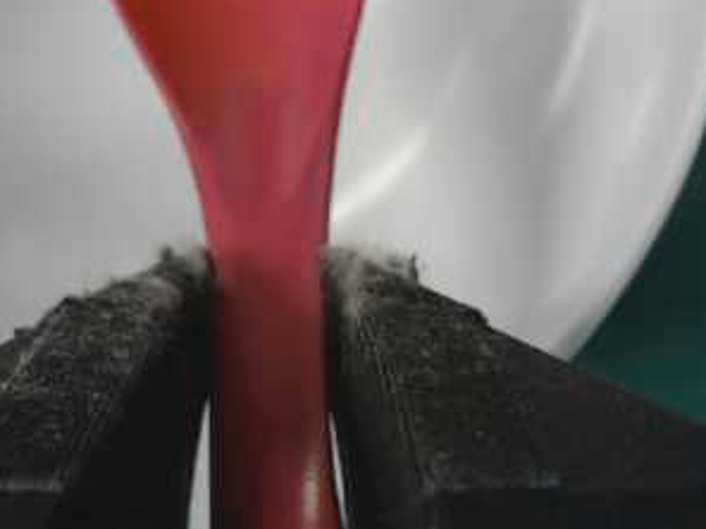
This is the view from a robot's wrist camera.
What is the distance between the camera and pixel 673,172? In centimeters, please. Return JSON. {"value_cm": 18.8}
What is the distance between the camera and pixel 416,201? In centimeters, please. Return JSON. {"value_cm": 23.9}
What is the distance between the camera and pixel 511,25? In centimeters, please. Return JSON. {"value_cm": 23.7}
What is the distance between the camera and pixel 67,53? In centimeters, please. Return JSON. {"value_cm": 25.4}
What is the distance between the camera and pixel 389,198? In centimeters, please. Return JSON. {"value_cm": 24.2}
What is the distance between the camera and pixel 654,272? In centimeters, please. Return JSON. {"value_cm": 25.0}
